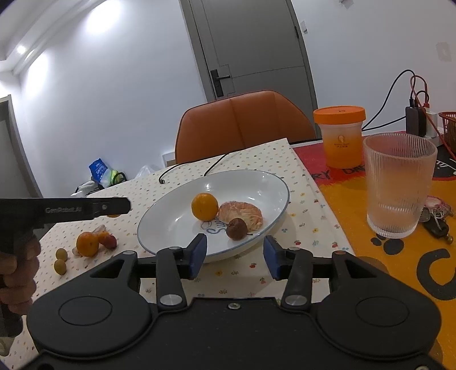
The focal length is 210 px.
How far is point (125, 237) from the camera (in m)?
0.324
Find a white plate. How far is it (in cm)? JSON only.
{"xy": [170, 224], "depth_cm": 31.0}
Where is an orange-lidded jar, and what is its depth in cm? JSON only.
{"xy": [341, 122], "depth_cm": 31.7}
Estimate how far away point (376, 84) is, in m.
0.714
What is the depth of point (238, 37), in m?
1.395
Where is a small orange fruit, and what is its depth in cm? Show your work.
Pixel: (205, 204)
Edge pixels: (204, 193), (204, 221)
Size in the image = 221 - 193 = 28 px
Actual size ≈ 4.0 cm
Distance from the camera = focal length × actual size / size in the image = 210 × 4.0 / 28 = 30.0 cm
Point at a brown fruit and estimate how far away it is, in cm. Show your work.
Pixel: (236, 229)
Edge pixels: (229, 222), (244, 237)
Size in the image = √((244 - 229)² + (237 - 222)²) = 21 px
Actual size ≈ 2.4 cm
Distance from the camera = focal length × actual size / size in the image = 210 × 2.4 / 21 = 24.0 cm
